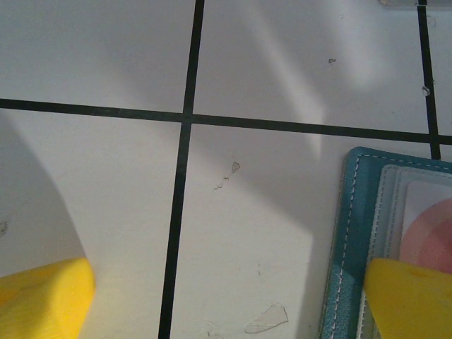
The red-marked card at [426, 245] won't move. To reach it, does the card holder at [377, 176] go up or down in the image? Down
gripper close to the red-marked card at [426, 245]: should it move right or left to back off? Left
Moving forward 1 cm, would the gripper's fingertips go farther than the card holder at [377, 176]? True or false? False
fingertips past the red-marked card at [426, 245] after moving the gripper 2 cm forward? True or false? True
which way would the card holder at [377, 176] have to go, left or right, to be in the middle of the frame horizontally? Left
